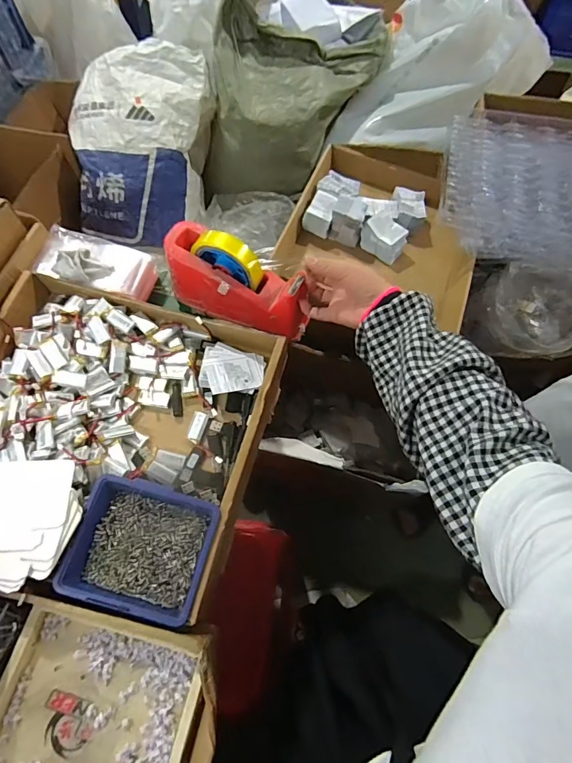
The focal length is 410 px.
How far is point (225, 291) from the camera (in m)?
0.523
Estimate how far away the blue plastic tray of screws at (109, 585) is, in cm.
45.5
